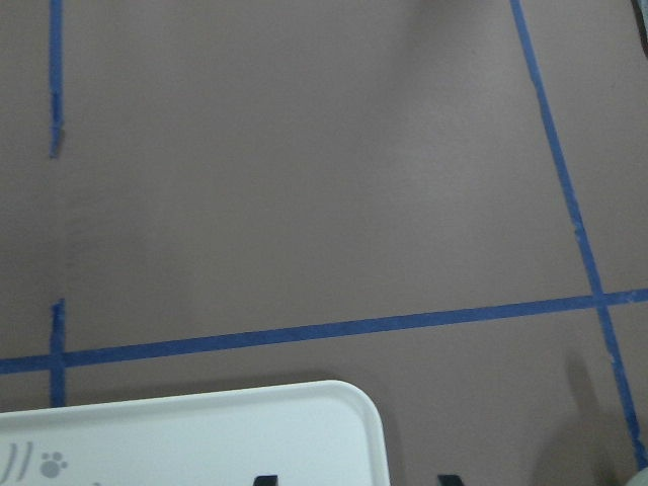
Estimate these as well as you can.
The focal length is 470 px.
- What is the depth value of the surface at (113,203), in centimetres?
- I'd estimate 34.3 centimetres.
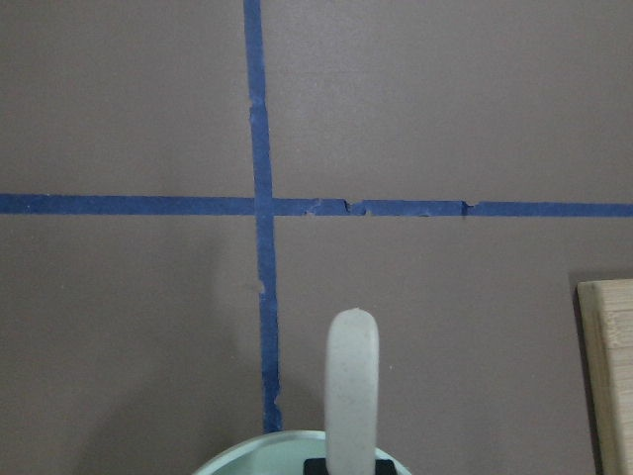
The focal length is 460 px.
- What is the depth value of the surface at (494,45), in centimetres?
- I'd estimate 31.1 centimetres.
